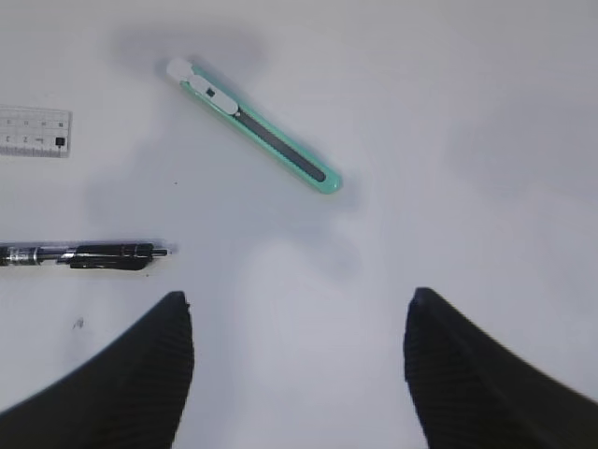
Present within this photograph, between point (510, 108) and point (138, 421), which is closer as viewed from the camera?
point (138, 421)

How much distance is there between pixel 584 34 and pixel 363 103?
0.503 ft

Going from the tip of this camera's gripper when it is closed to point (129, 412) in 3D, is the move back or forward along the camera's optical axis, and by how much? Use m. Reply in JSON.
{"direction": "back", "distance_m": 0.042}

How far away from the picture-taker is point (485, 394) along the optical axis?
0.248 ft

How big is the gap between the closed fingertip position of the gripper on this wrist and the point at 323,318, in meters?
0.17

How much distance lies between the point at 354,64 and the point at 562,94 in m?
0.14

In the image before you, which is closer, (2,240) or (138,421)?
(138,421)

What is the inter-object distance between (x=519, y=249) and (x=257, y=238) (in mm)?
166

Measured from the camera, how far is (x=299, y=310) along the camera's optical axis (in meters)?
0.29

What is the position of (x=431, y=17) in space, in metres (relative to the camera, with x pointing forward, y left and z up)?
(0.301, -0.085, 0.123)

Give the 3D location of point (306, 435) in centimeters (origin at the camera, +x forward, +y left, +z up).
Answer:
(28.1, -0.3, -13.9)

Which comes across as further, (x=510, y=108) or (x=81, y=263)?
(x=510, y=108)

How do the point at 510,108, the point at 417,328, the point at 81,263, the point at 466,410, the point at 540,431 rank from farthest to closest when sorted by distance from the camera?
the point at 510,108 > the point at 81,263 > the point at 417,328 > the point at 466,410 > the point at 540,431

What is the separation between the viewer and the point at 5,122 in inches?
11.31

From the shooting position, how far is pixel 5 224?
0.28 metres

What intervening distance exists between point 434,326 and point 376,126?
0.21 metres

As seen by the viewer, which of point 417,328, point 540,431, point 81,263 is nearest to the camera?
point 540,431

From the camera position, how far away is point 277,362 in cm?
28.3

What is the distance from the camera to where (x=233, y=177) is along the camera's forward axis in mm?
290

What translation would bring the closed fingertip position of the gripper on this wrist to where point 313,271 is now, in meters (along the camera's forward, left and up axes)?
(0.166, -0.009, -0.015)

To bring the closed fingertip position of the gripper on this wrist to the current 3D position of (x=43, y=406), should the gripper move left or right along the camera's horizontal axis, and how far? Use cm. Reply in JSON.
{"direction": "left", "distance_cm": 3.8}

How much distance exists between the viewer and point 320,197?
0.29 metres

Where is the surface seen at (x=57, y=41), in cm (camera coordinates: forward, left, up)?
(29.2, 15.4, 10.4)

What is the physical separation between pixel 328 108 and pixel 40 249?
196mm

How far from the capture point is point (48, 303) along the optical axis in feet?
0.92

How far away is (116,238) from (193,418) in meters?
0.12

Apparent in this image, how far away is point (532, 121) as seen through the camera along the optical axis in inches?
11.76
